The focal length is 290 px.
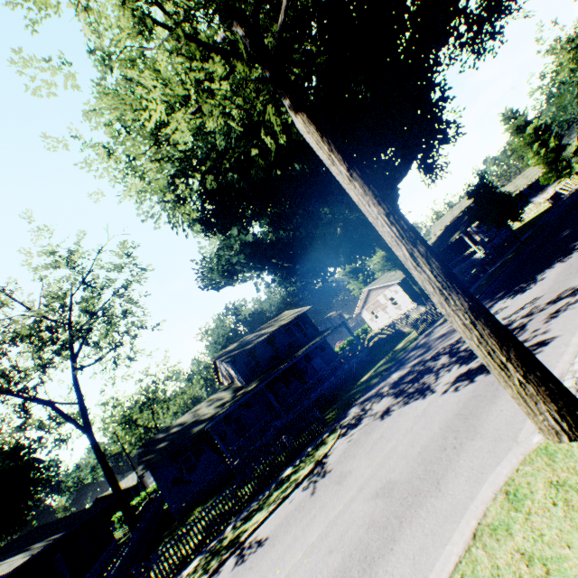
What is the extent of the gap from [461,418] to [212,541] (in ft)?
40.1

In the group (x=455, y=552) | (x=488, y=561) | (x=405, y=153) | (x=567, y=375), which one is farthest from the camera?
(x=405, y=153)

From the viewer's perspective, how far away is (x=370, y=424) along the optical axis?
1284 centimetres

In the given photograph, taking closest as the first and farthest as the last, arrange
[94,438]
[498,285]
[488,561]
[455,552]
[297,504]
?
1. [488,561]
2. [455,552]
3. [297,504]
4. [498,285]
5. [94,438]

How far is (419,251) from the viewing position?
6.09 metres

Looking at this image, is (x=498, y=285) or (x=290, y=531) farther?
(x=498, y=285)

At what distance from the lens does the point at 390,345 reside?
2797 centimetres

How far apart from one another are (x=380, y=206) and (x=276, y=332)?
26.2 metres

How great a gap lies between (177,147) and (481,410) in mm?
17493

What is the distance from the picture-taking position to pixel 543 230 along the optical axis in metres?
27.1

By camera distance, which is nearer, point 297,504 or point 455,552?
point 455,552

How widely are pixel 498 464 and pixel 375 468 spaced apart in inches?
164

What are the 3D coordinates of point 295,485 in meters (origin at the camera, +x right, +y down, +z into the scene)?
(0.29, 8.31, 12.23)

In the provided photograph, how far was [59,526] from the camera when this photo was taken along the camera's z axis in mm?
23391

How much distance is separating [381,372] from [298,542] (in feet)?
44.7

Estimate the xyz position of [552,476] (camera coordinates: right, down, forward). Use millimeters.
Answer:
(4370, 3110, 4797)

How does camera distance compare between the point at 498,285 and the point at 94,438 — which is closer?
the point at 498,285

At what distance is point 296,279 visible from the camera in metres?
25.8

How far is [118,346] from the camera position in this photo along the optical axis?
1435 inches

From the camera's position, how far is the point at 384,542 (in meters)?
6.17

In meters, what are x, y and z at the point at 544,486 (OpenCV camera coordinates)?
(4.18, 3.24, 4.74)

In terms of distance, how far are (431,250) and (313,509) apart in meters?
9.00

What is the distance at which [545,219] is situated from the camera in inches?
1264
